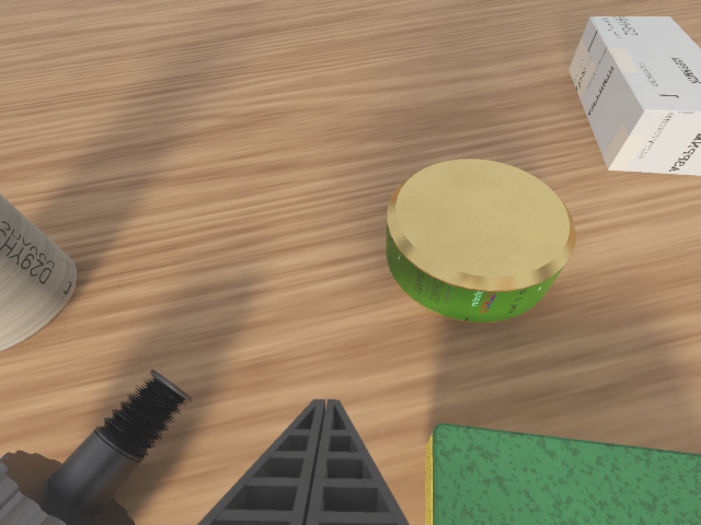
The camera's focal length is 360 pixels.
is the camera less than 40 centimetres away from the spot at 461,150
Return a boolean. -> true
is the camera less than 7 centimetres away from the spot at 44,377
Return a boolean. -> false
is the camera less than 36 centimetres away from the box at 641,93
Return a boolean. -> true
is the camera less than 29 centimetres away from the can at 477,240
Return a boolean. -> true
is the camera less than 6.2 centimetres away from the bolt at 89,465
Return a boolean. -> false
